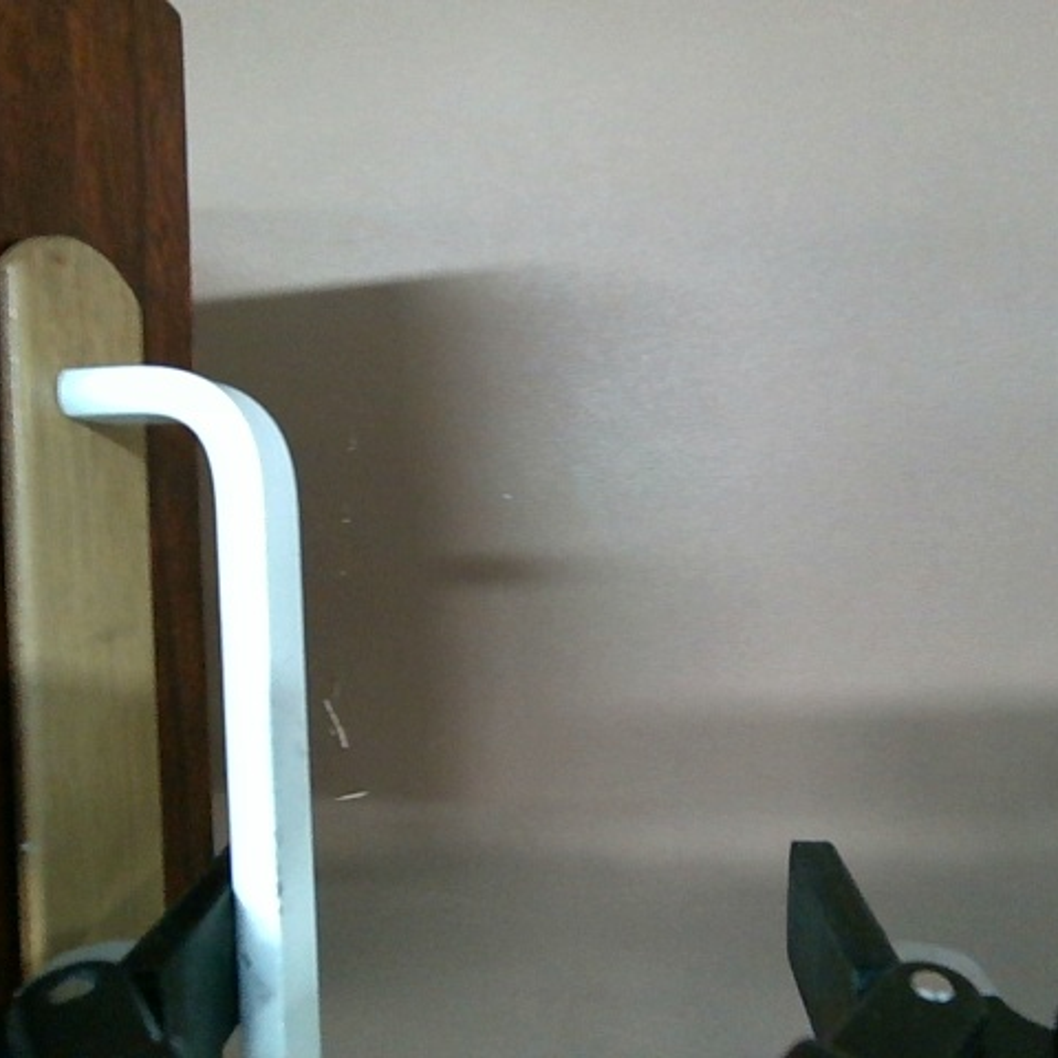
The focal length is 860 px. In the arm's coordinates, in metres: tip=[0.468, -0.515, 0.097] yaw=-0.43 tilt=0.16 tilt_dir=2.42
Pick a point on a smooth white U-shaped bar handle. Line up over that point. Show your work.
Smooth white U-shaped bar handle: pixel (245, 450)
Where the gripper would land: (613, 720)
Gap right in the image ≈ -0.032 m
Gap up in the image ≈ 0.078 m
Image right, in the arm's axes = (cos(yaw), sin(yaw)) = (cos(-0.43), sin(-0.43)) = (0.909, -0.417)
Image up, in the arm's axes = (-sin(yaw), cos(yaw)) = (0.417, 0.909)
Move = gap right × image right + gap up × image up = -0.032 × (0.909, -0.417) + 0.078 × (0.417, 0.909) = (0.003, 0.084) m
Target = tip + move = (0.468, -0.515) + (0.003, 0.084) = (0.471, -0.431) m
Distance to move = √(0.003² + 0.084²) = 0.084 m
Lined up before the move (within 0.02 m)? 0.084 ≥ 0.02, so no
